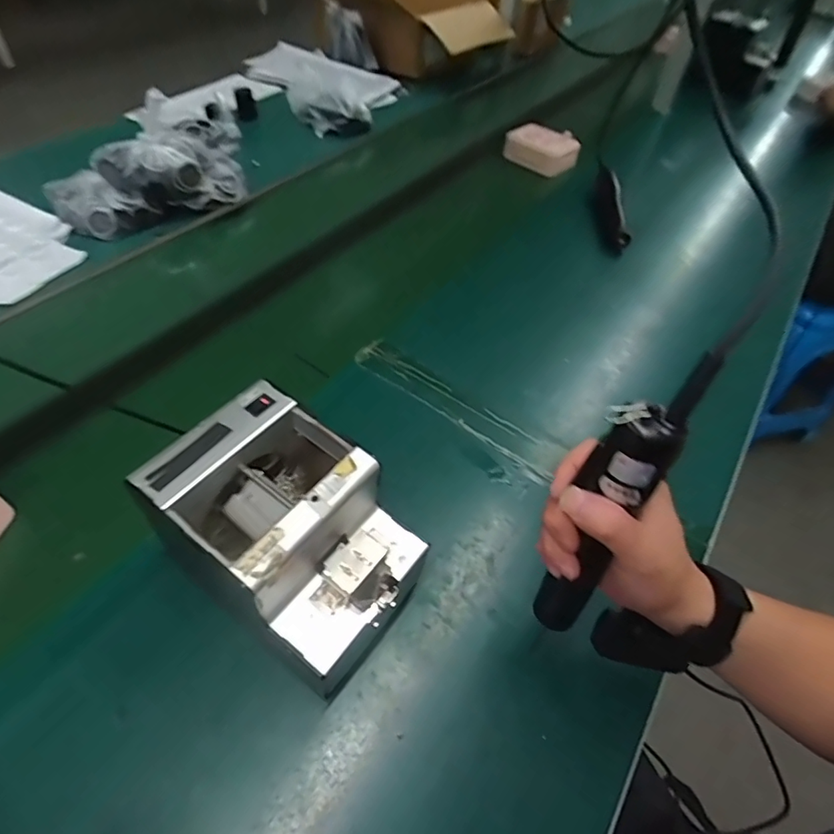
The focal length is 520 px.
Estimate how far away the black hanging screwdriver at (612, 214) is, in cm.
88.8
